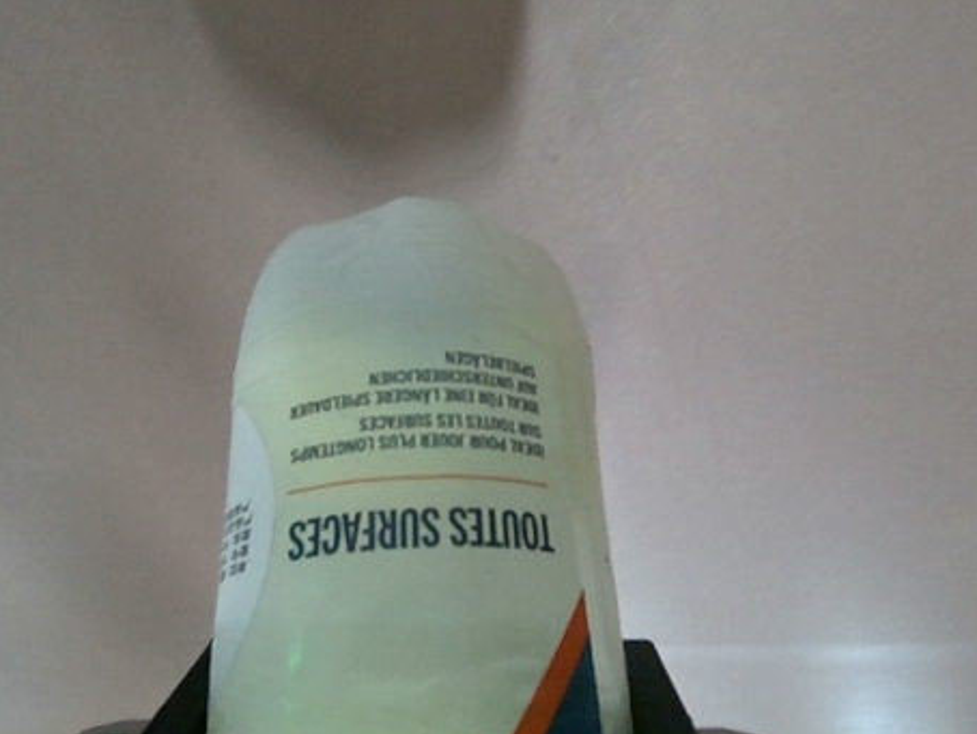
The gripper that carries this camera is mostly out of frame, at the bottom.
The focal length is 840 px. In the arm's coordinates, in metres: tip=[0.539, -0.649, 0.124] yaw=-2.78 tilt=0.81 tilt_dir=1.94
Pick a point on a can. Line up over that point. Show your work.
Can: at (416, 552)
Going straight down, the gripper lands at: (444, 243)
Gap right in the picture ≈ 0.002 m
Gap up in the picture ≈ 0.058 m (measured in the arm's xy plane; from this camera angle, the point appears below the landing spot)
Picture right, in the arm's axes = (cos(yaw), sin(yaw)) = (cos(-2.78), sin(-2.78)) = (-0.935, -0.354)
Picture up, in the arm's axes = (-sin(yaw), cos(yaw)) = (0.354, -0.935)
Move = gap right × picture right + gap up × picture up = 0.002 × (-0.935, -0.354) + 0.058 × (0.354, -0.935) = (0.019, -0.055) m
New position = tip + move = (0.539, -0.649) + (0.019, -0.055) = (0.558, -0.704) m
Distance to move = √(0.019² + (-0.055)²) = 0.058 m
Already lined up (within 0.02 m)? 0.058 ≥ 0.02, so no
